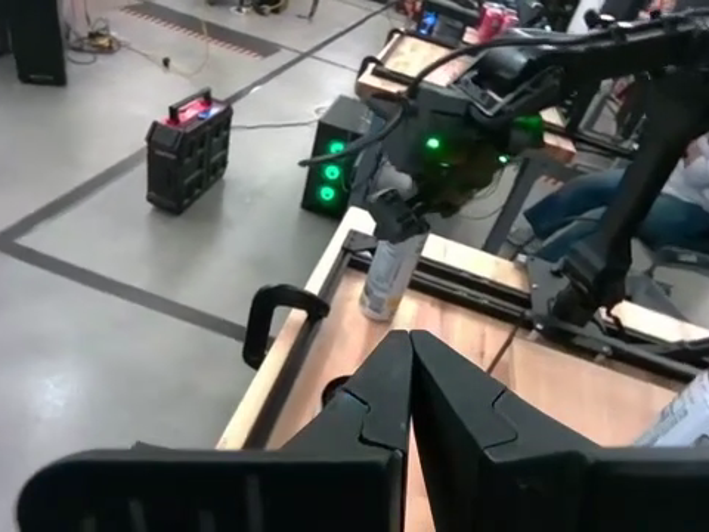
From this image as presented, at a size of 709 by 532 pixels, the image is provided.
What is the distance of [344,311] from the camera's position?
679 millimetres

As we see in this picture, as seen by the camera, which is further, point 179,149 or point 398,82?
point 179,149

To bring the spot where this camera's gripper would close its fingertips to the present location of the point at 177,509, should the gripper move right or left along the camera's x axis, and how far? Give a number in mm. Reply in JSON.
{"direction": "left", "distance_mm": 27}

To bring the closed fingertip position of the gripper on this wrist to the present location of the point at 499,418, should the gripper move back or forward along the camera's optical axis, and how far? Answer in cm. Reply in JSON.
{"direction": "back", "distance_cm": 4.4}

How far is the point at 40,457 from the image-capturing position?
1.236m

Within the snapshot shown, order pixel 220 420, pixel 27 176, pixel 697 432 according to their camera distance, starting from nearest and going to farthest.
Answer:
pixel 697 432 < pixel 220 420 < pixel 27 176

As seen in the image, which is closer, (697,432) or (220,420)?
(697,432)

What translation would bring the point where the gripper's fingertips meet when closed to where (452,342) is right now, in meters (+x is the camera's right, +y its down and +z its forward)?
(0.129, 0.090, 0.577)

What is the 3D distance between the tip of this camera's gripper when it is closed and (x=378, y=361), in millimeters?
24

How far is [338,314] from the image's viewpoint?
26.43 inches

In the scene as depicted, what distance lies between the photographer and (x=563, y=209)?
2365mm

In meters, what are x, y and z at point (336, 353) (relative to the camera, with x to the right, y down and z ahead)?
(-0.023, 0.112, 0.613)

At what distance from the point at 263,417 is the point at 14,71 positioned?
3355mm

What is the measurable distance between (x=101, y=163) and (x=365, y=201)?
2.268 meters

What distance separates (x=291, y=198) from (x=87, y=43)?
2.157m

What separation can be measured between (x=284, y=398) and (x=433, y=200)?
0.903 ft

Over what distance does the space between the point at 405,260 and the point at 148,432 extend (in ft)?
3.567

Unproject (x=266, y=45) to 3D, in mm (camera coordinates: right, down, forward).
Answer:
(-816, -2061, 4489)

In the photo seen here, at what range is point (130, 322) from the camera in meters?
1.646

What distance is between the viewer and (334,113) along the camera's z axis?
2.256 m

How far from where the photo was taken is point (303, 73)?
13.421 ft

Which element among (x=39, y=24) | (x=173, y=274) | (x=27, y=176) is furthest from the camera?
(x=39, y=24)

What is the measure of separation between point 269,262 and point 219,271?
0.219 m

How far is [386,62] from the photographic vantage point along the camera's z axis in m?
1.850

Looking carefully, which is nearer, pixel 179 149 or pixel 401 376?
pixel 401 376

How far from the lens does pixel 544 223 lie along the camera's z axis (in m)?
2.484

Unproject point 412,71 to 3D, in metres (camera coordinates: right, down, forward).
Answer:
(0.226, -0.748, 1.838)
